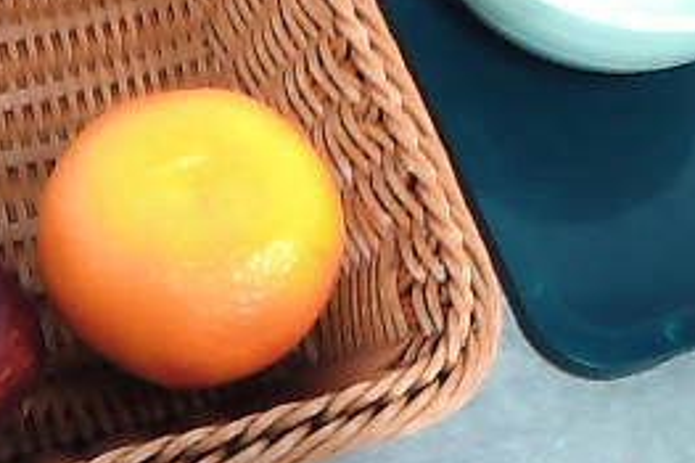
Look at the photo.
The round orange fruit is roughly 7.3 cm across.
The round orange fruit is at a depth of 27.9 cm.
